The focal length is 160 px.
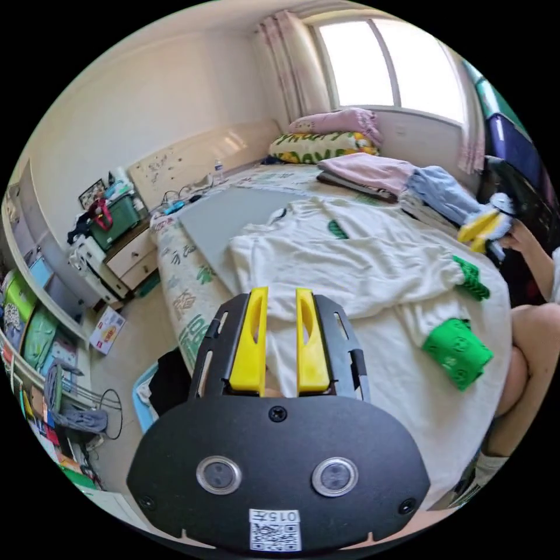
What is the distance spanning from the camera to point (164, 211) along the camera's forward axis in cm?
118.1

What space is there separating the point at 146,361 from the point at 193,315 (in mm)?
1092

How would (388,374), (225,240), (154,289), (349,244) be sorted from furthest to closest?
(154,289), (225,240), (349,244), (388,374)

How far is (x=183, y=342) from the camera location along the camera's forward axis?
332mm

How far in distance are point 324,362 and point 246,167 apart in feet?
7.879

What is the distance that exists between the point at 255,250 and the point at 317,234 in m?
0.181

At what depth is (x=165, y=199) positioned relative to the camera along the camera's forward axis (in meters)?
1.198

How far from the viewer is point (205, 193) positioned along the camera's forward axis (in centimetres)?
131.3

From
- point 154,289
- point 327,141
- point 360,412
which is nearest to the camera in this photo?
point 360,412

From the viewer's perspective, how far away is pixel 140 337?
104.1 centimetres

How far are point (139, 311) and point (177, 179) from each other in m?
1.534

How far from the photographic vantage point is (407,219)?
419mm

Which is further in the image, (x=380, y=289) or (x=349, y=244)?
(x=349, y=244)

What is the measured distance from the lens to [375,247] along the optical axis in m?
0.347

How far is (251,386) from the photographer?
60mm

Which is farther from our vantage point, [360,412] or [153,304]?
[153,304]

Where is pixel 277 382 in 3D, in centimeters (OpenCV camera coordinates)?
(-0.8, 14.4, 21.9)

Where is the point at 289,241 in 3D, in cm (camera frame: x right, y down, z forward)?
(1.8, -12.4, 44.2)

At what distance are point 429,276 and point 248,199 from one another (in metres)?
0.877

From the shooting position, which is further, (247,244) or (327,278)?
(247,244)

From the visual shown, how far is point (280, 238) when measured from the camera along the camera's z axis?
0.456 meters

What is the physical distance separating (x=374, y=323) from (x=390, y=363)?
71 mm

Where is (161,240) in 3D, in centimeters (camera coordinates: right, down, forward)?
(-72.4, -27.6, 80.1)
